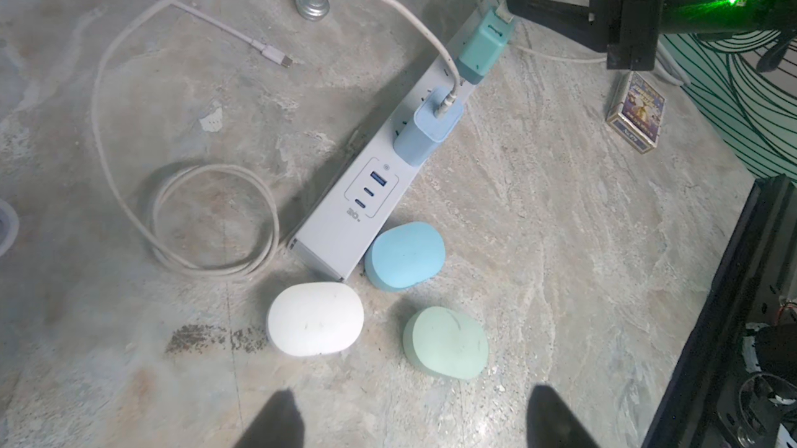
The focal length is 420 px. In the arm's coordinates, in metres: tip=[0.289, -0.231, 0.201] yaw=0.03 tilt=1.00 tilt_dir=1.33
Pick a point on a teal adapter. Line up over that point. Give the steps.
Teal adapter: at (483, 48)
Where the gripper would land: (288, 396)
Gap right in the image ≈ 0.107 m
Gap up in the image ≈ 0.228 m
Image right, in the arm's axes = (cos(yaw), sin(yaw)) = (cos(0.03), sin(0.03)) = (1.000, 0.030)
Image up, in the arm's axes = (-sin(yaw), cos(yaw)) = (-0.030, 1.000)
Move = gap right × image right + gap up × image up = 0.107 × (1.000, 0.030) + 0.228 × (-0.030, 1.000) = (0.100, 0.231) m
Goal = tip + move = (0.289, -0.231) + (0.100, 0.231) = (0.389, 0.000) m
Distance to move = √(0.100² + 0.231²) = 0.252 m
Already lined up (within 0.02 m)? 0.252 ≥ 0.02, so no
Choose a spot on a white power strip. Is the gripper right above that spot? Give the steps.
White power strip: at (334, 237)
Where the gripper would land: (288, 396)
Gap right in the image ≈ 0.013 m
Gap up in the image ≈ 0.087 m
Image right, in the arm's axes = (cos(yaw), sin(yaw)) = (cos(0.03), sin(0.03)) = (1.000, 0.030)
Image up, in the arm's axes = (-sin(yaw), cos(yaw)) = (-0.030, 1.000)
Move = gap right × image right + gap up × image up = 0.013 × (1.000, 0.030) + 0.087 × (-0.030, 1.000) = (0.010, 0.087) m
Goal = tip + move = (0.289, -0.231) + (0.010, 0.087) = (0.299, -0.144) m
Distance to move = √(0.010² + 0.087²) = 0.088 m
Lined up (within 0.02 m)? 0.088 ≥ 0.02, so no
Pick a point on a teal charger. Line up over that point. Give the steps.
Teal charger: at (405, 257)
Where the gripper would land: (288, 396)
Gap right in the image ≈ 0.064 m
Gap up in the image ≈ 0.081 m
Image right, in the arm's axes = (cos(yaw), sin(yaw)) = (cos(0.03), sin(0.03)) = (1.000, 0.030)
Image up, in the arm's axes = (-sin(yaw), cos(yaw)) = (-0.030, 1.000)
Move = gap right × image right + gap up × image up = 0.064 × (1.000, 0.030) + 0.081 × (-0.030, 1.000) = (0.062, 0.083) m
Goal = tip + move = (0.289, -0.231) + (0.062, 0.083) = (0.351, -0.148) m
Distance to move = √(0.062² + 0.083²) = 0.104 m
Already lined up (within 0.02 m)? 0.104 ≥ 0.02, so no
